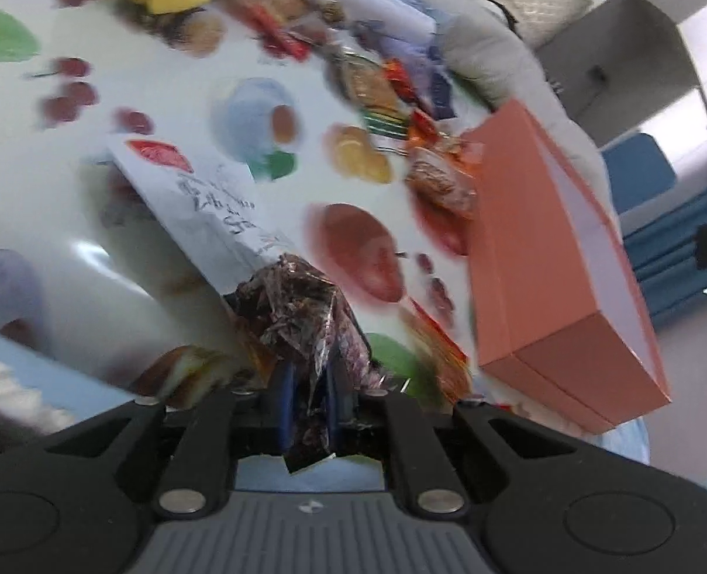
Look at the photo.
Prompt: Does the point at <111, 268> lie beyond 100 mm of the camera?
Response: yep

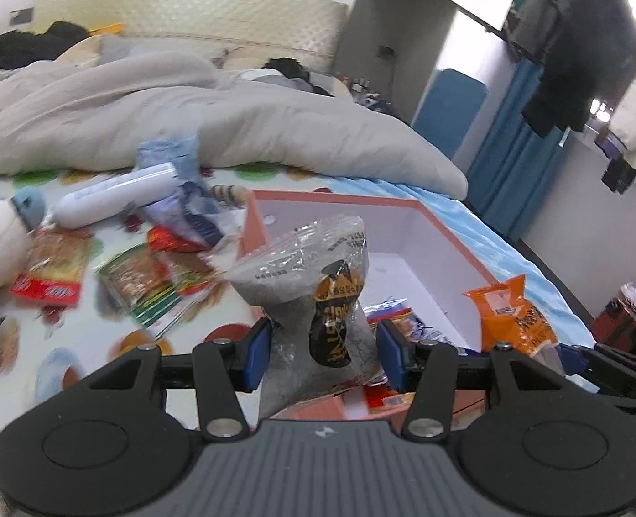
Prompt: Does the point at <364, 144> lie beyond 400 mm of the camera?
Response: yep

